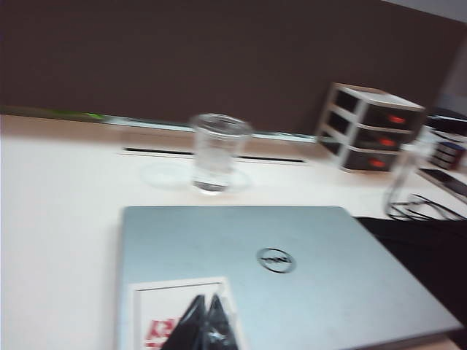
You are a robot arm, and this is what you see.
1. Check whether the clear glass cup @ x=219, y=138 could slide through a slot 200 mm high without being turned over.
yes
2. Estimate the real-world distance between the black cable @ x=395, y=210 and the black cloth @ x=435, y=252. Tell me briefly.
The distance separating the black cable @ x=395, y=210 and the black cloth @ x=435, y=252 is roughly 127 mm.
